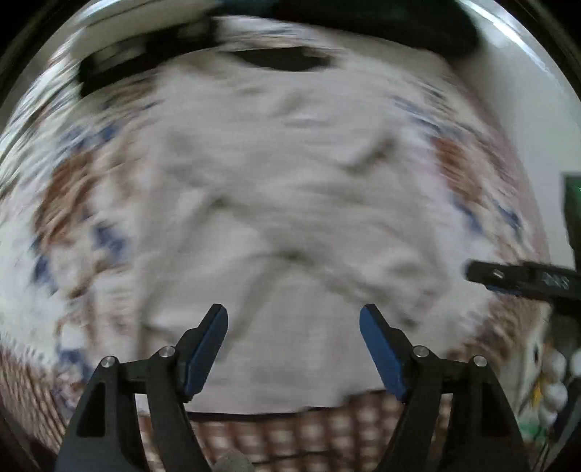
Which one is closer up, pixel (141, 245) or pixel (118, 128)?
=> pixel (141, 245)
Looking at this photo, what's the depth of pixel (304, 426)? (in cm)
=> around 14.6cm
I'm trying to figure out if pixel (313, 243) or pixel (385, 153) is closer to the camera. Which?
=> pixel (313, 243)
Say whether pixel (167, 92) is located less than 40cm from the camera that shot this. Yes or no?
=> yes
